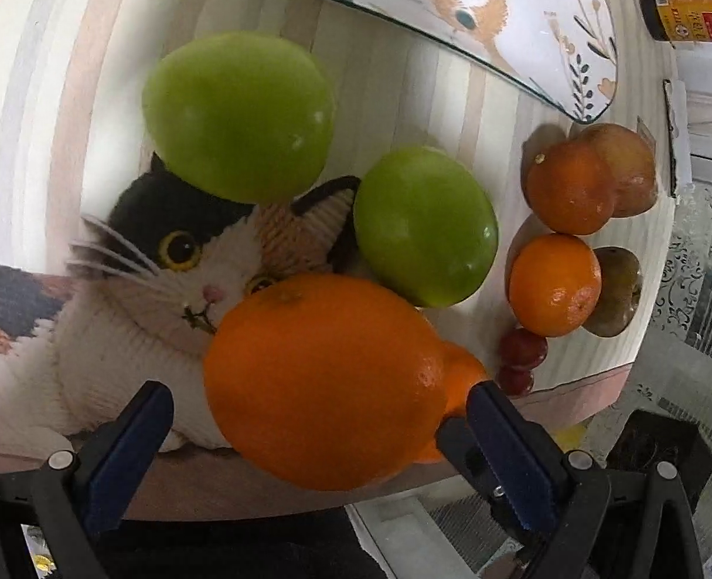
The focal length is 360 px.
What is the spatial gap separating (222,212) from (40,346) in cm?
9.9

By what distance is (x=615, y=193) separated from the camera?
16.0 cm

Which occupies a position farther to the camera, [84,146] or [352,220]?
[352,220]

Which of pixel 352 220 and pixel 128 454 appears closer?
pixel 128 454

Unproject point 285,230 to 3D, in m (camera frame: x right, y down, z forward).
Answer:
(-0.027, -0.023, 0.137)

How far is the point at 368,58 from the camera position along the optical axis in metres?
0.13

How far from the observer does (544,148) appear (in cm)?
18.5

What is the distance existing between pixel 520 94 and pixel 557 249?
8.7 cm

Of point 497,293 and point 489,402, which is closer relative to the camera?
point 489,402

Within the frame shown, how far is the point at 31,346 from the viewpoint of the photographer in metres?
0.10

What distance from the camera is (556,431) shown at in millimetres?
319

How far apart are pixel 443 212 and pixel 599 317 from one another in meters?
0.15

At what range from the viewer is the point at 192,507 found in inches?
6.38

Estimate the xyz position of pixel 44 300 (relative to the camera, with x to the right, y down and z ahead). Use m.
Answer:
(-0.122, 0.005, 0.102)

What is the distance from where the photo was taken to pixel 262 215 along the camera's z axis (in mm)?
132

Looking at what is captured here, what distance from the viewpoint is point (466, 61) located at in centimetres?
14.4
